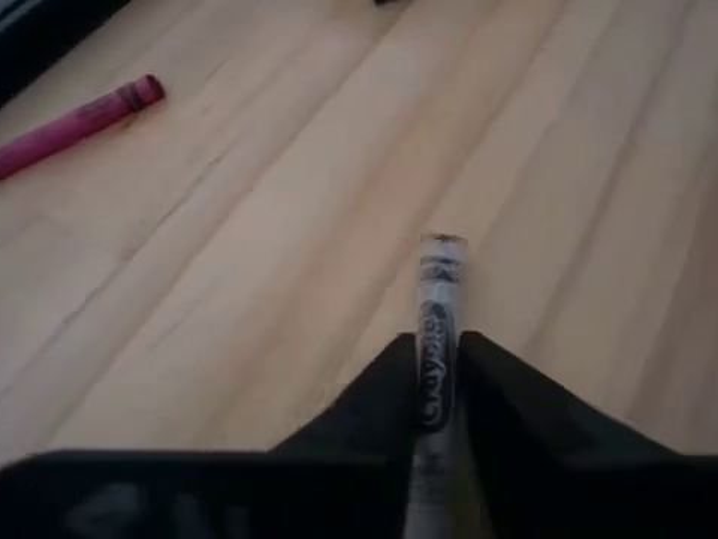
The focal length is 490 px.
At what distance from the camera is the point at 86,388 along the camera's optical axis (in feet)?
0.333

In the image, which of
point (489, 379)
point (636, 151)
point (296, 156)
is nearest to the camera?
point (489, 379)

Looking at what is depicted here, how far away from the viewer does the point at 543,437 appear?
2.41 inches

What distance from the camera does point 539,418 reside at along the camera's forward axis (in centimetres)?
6.5

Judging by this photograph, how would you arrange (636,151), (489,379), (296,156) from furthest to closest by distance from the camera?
(296,156), (636,151), (489,379)

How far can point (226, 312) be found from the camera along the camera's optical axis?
102 millimetres

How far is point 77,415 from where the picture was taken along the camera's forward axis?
0.099m

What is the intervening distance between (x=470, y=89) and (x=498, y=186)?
0.030m

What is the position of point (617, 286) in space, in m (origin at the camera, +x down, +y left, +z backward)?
(0.003, -0.048, -0.086)

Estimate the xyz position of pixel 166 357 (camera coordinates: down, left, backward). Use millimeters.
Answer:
(18, 38, -101)

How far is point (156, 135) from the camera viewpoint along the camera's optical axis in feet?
0.435

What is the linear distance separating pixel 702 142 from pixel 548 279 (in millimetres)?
46

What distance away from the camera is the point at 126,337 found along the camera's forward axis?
4.13 inches

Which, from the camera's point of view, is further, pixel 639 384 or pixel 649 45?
pixel 649 45

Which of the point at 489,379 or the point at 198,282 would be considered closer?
the point at 489,379

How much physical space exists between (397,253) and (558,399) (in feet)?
0.142

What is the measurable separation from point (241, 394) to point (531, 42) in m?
0.107

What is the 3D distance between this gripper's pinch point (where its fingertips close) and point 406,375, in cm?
3.0

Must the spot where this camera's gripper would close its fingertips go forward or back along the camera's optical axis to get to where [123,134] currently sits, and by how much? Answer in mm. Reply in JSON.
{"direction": "forward", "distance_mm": 27}

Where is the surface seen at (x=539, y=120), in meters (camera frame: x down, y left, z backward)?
(-0.034, -0.041, -0.107)

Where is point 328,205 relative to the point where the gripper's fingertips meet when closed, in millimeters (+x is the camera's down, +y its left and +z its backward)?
(-34, 26, -1)

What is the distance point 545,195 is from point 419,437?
2.18 inches

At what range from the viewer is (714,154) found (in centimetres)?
9.3

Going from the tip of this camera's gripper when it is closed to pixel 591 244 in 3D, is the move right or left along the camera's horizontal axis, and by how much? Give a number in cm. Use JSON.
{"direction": "right", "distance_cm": 2.6}

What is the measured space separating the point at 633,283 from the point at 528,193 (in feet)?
0.090

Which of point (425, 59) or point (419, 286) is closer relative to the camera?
point (419, 286)

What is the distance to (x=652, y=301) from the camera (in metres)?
0.083
